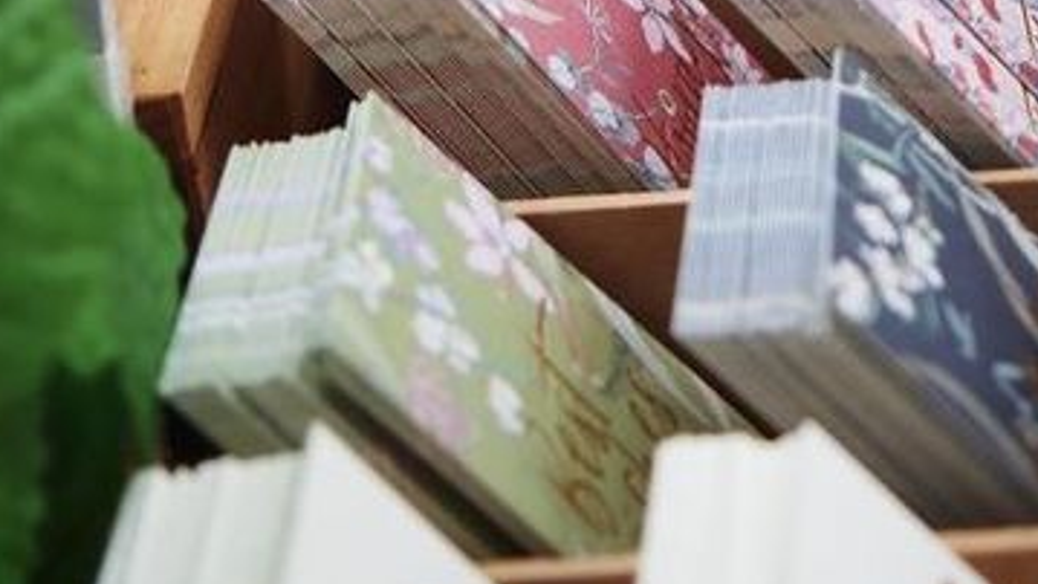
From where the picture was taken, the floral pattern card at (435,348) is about 78 cm away.
